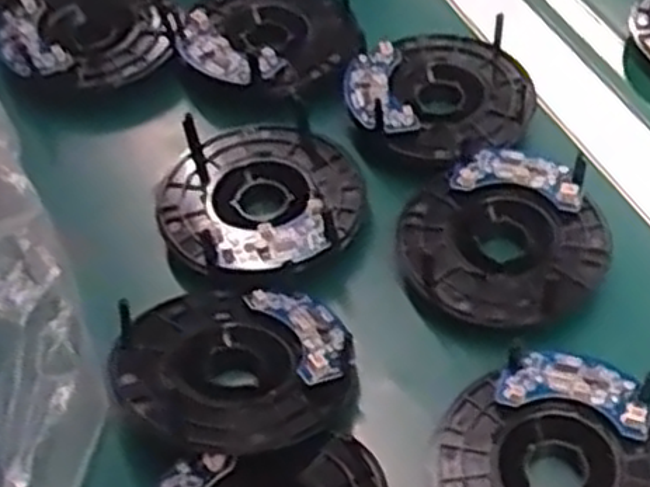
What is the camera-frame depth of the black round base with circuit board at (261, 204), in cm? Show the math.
Edge pixels: (154, 195), (367, 195)
Real size across the line of sight ≈ 10.5 cm
Size in the image = 367 - 154 = 213 px
Focal length ≈ 920 px
Distance = focal length * real size / size in the image = 920 * 10.5 / 213 = 45.4 cm
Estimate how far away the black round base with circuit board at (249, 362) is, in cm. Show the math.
Edge pixels: (109, 373), (358, 373)
Real size across the line of sight ≈ 10.7 cm
Size in the image = 358 - 109 = 249 px
Distance = focal length * real size / size in the image = 920 * 10.7 / 249 = 39.5 cm
